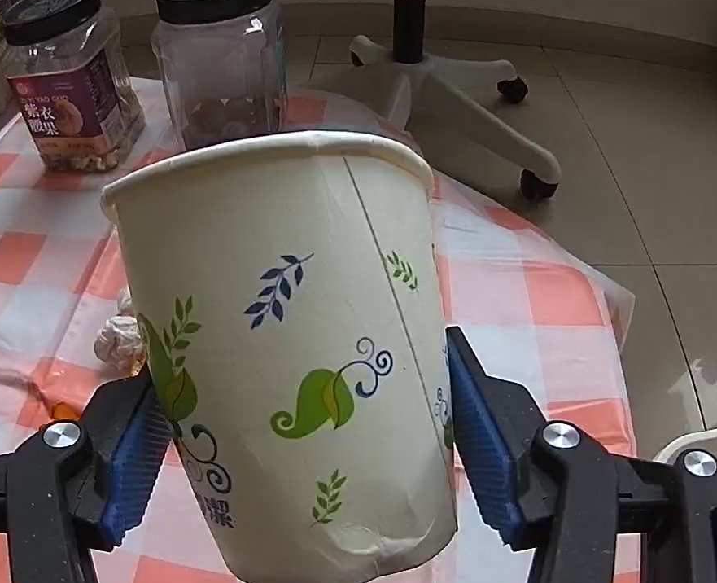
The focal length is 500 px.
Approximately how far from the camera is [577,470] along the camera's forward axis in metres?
0.074

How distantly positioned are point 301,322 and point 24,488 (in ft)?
0.180

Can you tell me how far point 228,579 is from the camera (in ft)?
0.732

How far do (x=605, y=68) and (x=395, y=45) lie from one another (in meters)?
0.703

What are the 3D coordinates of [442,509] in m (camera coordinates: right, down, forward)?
(0.018, 0.047, 0.099)

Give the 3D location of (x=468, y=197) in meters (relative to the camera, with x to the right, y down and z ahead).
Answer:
(0.097, -0.080, 0.426)

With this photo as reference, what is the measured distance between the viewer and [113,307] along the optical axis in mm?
324

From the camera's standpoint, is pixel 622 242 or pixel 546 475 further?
pixel 622 242

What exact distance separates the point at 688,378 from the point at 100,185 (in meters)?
0.742

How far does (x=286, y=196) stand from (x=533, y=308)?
0.281m

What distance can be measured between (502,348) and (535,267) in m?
0.077

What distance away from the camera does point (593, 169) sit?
83.5cm

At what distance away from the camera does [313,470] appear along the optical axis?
0.087 m

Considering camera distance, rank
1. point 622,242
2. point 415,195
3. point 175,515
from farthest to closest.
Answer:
point 622,242 → point 175,515 → point 415,195

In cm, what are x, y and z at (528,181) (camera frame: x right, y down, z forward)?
(27.6, -16.9, 76.2)

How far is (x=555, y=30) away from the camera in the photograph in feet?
3.652

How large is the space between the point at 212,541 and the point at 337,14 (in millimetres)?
1217

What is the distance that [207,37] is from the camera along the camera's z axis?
1.061 feet

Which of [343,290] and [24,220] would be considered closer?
[343,290]

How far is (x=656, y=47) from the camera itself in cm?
109.7

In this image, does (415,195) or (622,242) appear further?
(622,242)

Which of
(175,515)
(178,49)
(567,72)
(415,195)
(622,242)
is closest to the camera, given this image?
(415,195)

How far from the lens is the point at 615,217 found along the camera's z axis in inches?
29.94
